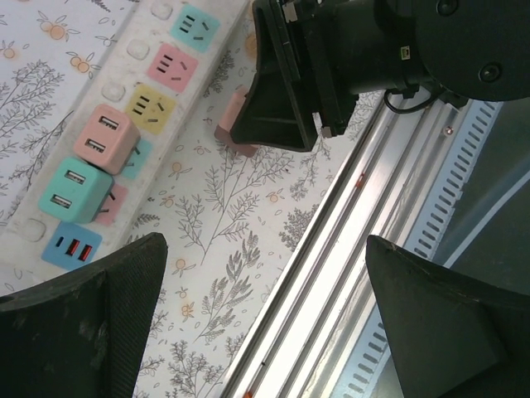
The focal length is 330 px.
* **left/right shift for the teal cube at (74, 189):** 12cm to the left
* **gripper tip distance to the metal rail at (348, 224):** 21cm
